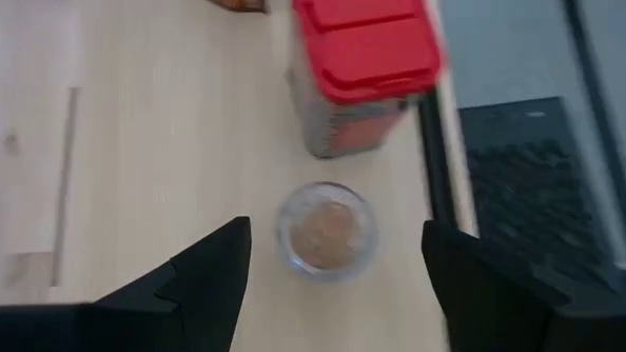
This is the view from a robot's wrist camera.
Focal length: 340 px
Need to know how much deeper the spot at x=610, y=212 is than the spot at x=56, y=82. -> approximately 18.4 inches
The spot at x=284, y=59 — depth? -> approximately 8.1 inches
Quick check: how far is the spot at x=284, y=59 from the spot at x=155, y=211? -> approximately 4.5 inches
